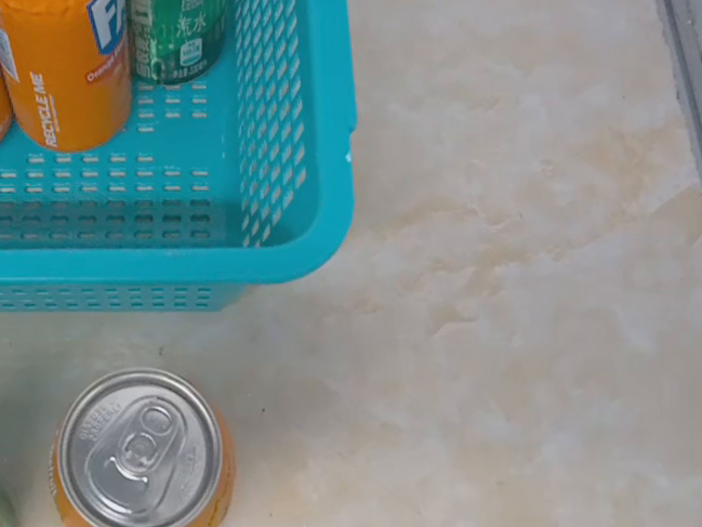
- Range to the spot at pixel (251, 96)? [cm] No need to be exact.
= 38
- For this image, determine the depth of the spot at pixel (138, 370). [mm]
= 233
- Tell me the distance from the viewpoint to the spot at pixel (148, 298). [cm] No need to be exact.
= 33
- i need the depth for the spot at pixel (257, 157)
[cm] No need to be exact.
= 36
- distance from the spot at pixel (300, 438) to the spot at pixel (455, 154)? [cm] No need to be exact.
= 18
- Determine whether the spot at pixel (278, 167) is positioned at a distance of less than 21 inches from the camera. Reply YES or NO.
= YES
